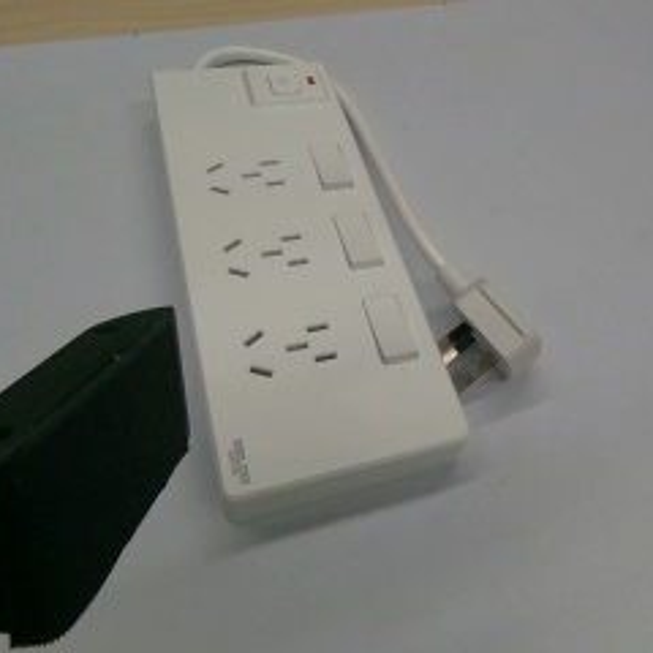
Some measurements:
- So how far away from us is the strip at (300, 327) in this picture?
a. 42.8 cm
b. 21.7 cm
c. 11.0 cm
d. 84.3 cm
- b
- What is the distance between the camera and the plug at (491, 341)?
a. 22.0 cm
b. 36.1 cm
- a
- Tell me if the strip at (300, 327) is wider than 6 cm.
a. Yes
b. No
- a
